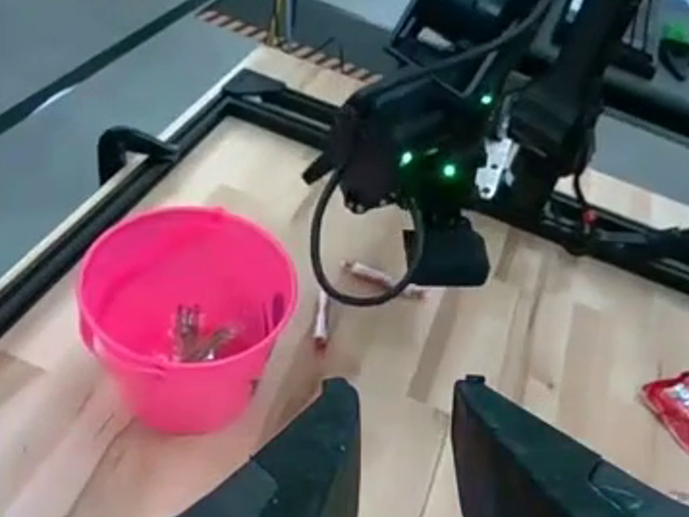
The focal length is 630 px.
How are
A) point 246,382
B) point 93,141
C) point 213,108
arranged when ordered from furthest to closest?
point 93,141, point 213,108, point 246,382

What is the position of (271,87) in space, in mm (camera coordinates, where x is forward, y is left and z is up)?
(793, 91, 211)

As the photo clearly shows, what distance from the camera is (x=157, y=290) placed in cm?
50.1

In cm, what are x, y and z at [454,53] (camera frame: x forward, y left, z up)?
(42.0, -7.3, 13.5)

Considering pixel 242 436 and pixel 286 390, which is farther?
pixel 286 390

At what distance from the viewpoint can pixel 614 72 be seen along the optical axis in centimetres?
91.7

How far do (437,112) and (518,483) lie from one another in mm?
372

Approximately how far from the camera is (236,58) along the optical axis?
2.54 meters

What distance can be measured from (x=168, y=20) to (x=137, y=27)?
130mm

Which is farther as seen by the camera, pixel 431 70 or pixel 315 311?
pixel 315 311

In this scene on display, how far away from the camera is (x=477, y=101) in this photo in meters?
0.42

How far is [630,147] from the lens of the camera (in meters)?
2.56

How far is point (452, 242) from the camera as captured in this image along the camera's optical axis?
0.48 m

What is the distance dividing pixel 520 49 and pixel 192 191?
37.6 cm

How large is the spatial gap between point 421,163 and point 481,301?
203 millimetres

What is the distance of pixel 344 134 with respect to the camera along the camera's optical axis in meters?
0.43

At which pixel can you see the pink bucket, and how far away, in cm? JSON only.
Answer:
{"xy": [188, 311], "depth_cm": 52.7}

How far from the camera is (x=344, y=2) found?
9.983 feet
